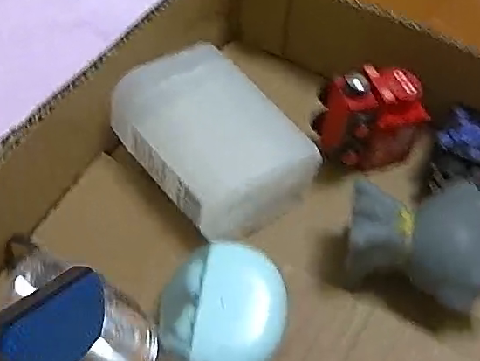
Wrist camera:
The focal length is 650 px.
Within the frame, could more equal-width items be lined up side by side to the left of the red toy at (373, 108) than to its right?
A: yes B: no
A
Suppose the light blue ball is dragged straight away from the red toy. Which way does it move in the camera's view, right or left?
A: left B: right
A
